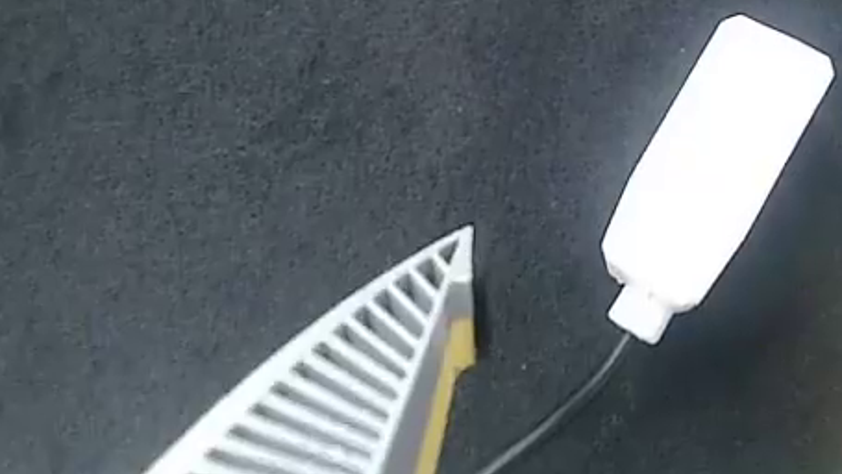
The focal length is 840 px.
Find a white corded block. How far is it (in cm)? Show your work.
Position in the image: (726, 137)
Endpoints: (620, 325), (785, 35)
Span in pixels = √((785 − 620)² + (325 − 35)²) = 334 px
Real span ≈ 5.5 cm
Distance from the camera = focal length × real span / span in pixels = 840 × 5.5 / 334 = 13.8 cm
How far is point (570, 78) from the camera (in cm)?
17.3
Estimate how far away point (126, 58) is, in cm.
19.0
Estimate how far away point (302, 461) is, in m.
0.09
